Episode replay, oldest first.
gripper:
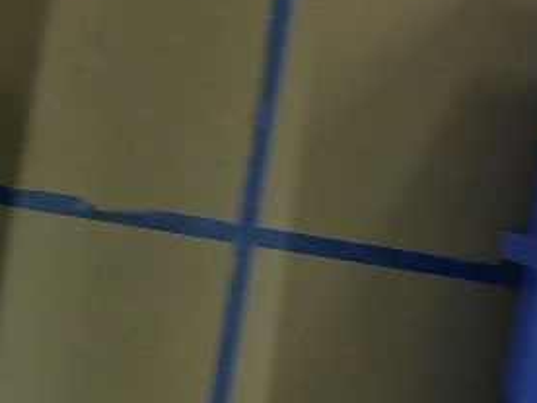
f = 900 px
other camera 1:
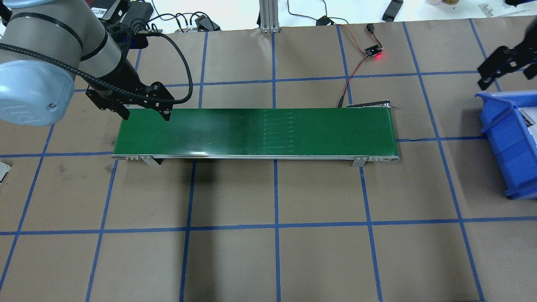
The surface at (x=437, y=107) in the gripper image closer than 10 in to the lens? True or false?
false
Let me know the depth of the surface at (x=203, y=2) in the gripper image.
I'd estimate 17.3 in.
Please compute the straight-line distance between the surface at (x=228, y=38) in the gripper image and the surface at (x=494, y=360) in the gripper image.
I get 8.5 in.
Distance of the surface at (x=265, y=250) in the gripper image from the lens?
About 17.9 in.
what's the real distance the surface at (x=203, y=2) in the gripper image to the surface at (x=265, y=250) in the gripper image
Approximately 4.9 in.
